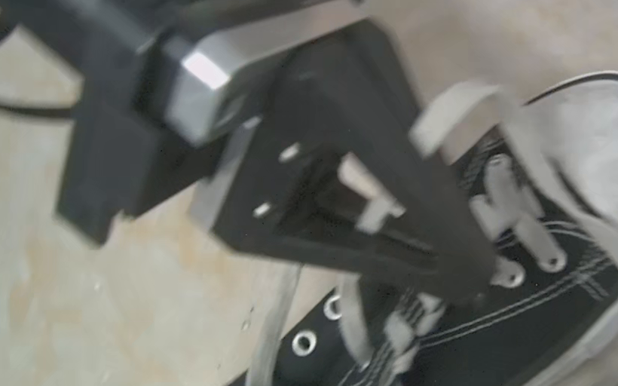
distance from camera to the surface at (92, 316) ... 290 millimetres
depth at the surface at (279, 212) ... 148 millimetres
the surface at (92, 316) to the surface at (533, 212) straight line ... 223 millimetres
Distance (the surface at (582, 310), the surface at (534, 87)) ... 106 millimetres
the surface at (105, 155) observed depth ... 130 millimetres
